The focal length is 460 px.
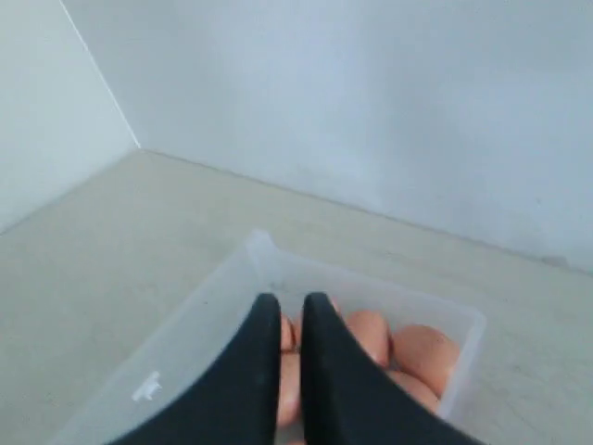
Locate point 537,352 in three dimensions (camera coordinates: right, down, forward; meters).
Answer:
(0.190, 0.117, 0.361)

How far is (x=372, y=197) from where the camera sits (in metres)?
0.55

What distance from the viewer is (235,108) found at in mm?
634

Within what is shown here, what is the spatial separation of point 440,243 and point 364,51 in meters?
0.21

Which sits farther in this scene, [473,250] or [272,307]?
[473,250]

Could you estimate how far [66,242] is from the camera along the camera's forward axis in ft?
2.36

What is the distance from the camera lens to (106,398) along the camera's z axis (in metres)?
0.36

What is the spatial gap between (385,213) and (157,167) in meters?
0.49

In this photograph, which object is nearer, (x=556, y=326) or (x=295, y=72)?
(x=556, y=326)

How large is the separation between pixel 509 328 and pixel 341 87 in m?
0.28

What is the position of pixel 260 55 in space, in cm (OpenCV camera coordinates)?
(-4.0, -17.2, 53.1)

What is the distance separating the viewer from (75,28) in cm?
81.2

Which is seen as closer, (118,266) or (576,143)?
(576,143)

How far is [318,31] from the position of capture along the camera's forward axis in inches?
17.88

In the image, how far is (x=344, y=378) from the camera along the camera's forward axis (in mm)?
79

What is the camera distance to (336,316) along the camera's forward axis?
0.10 meters

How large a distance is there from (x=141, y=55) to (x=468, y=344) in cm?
63.8
